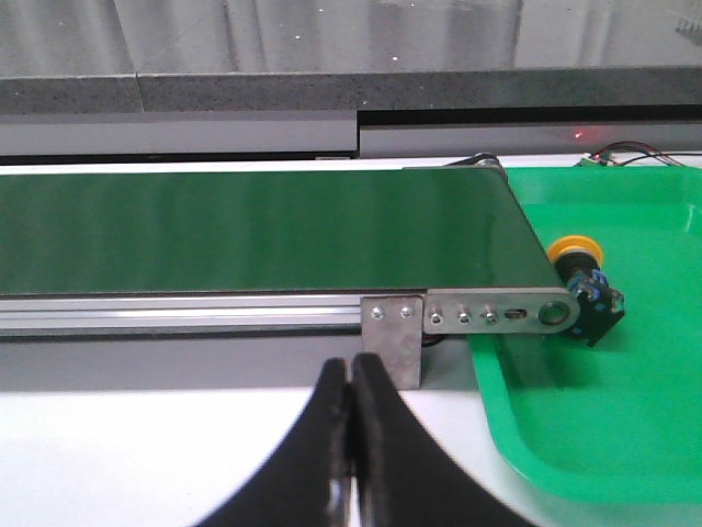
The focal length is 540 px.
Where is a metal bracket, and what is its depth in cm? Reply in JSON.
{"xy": [395, 335], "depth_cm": 29.8}
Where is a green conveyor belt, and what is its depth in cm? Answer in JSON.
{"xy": [251, 231], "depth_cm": 34.2}
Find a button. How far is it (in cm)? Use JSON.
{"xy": [584, 282], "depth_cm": 33.1}
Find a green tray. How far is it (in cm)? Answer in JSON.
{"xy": [614, 417], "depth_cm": 29.6}
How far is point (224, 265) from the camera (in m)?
0.310
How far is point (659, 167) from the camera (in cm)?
49.2
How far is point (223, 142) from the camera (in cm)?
60.4
